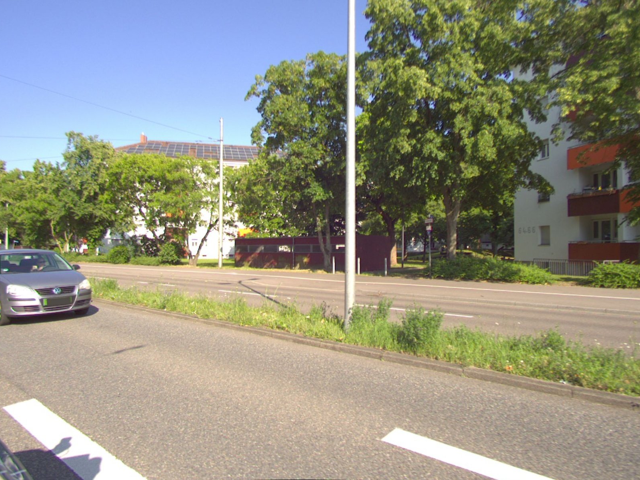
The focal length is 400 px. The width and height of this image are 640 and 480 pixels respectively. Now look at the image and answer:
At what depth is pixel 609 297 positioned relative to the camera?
1165 cm

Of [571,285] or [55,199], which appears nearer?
[571,285]

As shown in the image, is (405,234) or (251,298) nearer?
(251,298)

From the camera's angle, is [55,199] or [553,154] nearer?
[553,154]

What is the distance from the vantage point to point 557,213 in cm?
2479

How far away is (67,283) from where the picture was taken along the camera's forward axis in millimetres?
9042

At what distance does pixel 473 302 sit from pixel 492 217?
3608 cm

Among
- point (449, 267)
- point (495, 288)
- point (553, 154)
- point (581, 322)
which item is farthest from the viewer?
point (553, 154)

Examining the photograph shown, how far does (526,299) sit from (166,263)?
27407 millimetres

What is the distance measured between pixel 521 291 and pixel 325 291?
6.46 meters

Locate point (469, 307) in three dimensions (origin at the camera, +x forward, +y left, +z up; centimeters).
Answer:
(1042, -383, -169)

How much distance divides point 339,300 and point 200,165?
20.7 meters

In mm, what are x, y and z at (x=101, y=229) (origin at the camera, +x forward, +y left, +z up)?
(40328, 22683, 1088)

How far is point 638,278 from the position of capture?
13758mm

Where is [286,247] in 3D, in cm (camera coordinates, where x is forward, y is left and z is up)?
(2778, 237, -51)

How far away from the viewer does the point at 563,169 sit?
960 inches

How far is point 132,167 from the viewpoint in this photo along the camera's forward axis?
31.9 meters

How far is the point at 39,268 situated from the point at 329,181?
57.8 feet

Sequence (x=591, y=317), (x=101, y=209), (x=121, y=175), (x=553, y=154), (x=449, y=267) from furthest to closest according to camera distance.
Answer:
(x=101, y=209)
(x=121, y=175)
(x=553, y=154)
(x=449, y=267)
(x=591, y=317)

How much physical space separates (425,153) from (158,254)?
30020mm

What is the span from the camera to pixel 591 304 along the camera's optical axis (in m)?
10.5

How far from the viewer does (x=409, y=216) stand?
31.6 meters

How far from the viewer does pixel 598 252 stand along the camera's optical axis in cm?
2185
